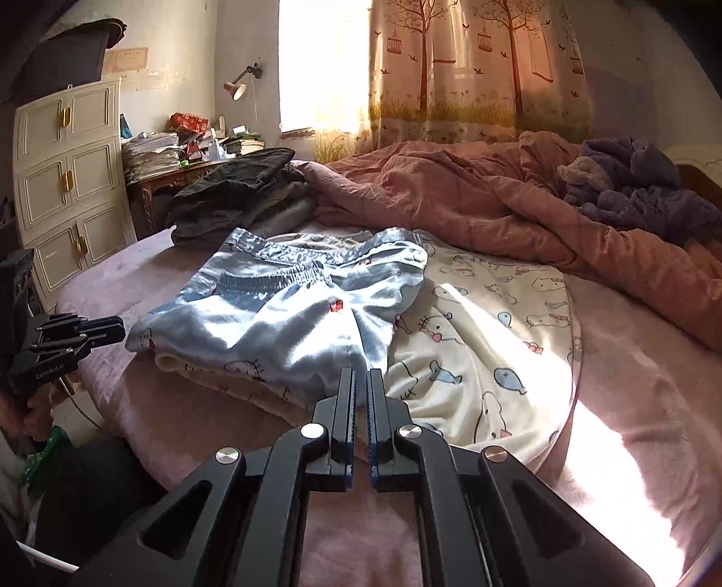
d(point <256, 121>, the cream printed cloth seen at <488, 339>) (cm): 197.6
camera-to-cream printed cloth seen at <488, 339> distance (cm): 22.5
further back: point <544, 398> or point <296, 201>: point <296, 201>
